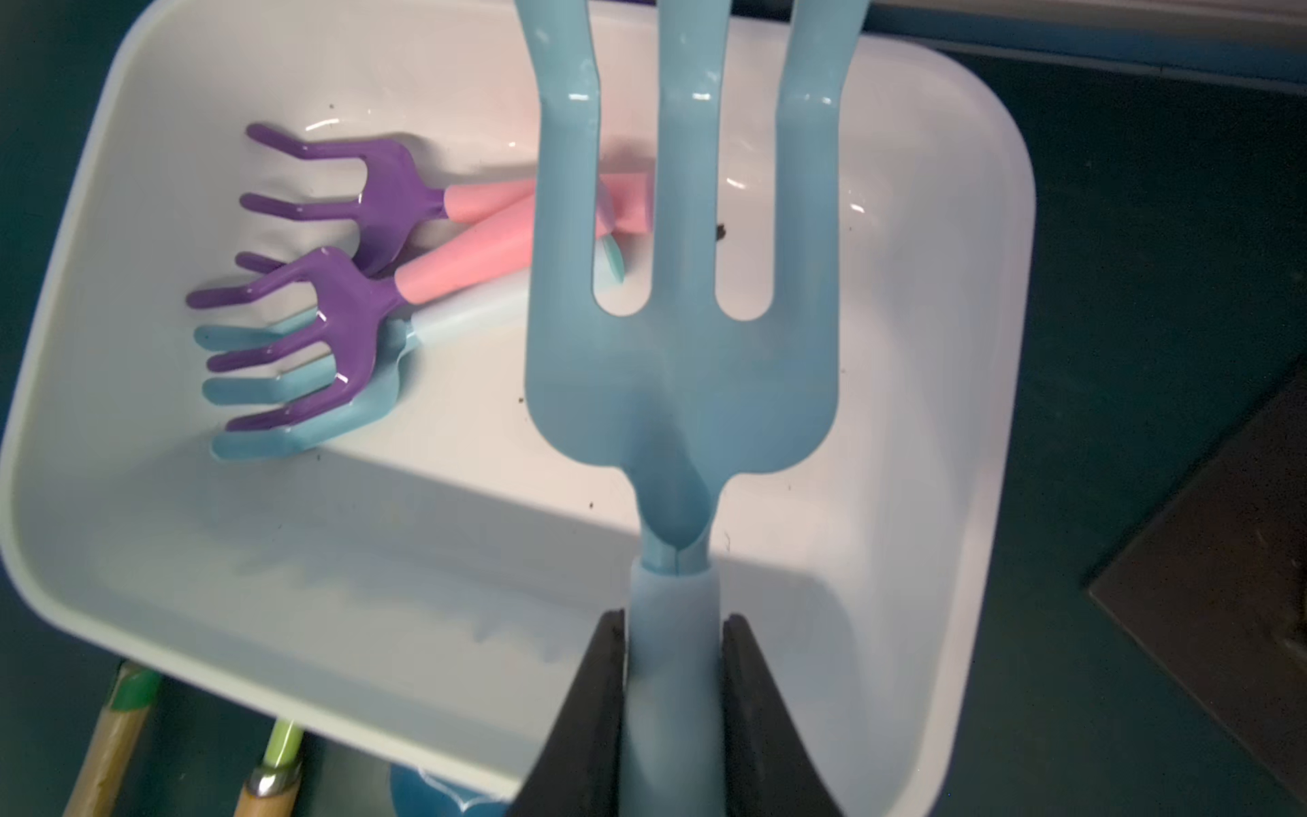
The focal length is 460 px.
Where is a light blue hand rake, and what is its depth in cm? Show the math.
Position in the image: (683, 395)
Edges: (529, 408), (834, 408)
Apparent size = 834 - 529 = 305 px
Actual size ≈ 6.4 cm
Distance = focal length · actual size / apparent size = 460 · 6.4 / 305 = 9.7 cm
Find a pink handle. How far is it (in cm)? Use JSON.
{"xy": [487, 253], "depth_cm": 19.8}
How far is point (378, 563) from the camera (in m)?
0.23
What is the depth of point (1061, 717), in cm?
19.3
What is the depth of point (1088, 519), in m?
0.20
